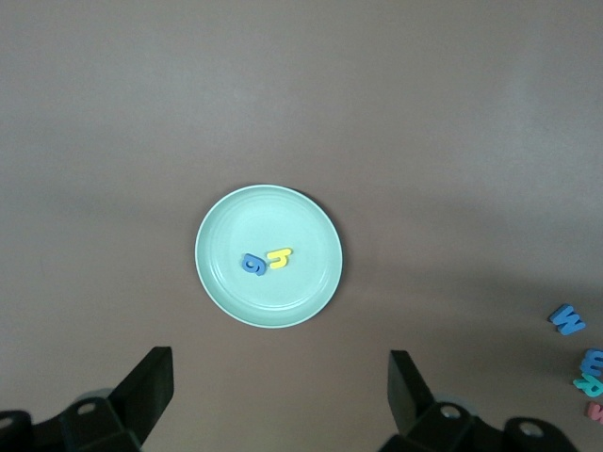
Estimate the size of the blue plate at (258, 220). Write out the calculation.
Real size ≈ 20.0 cm
Edges: (215, 204), (321, 309)
Size in the image = √((321 - 215)² + (309 - 204)²) = 149 px
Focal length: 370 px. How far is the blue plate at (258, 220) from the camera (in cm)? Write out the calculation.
Depth = focal length × real size / size in the image = 370 × 20.0 / 149 = 49.7 cm
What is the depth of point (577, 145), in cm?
44.6
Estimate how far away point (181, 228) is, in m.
0.518
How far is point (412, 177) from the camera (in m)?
0.473
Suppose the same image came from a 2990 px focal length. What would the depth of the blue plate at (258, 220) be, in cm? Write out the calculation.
Depth = focal length × real size / size in the image = 2990 × 20.0 / 149 = 401.3 cm
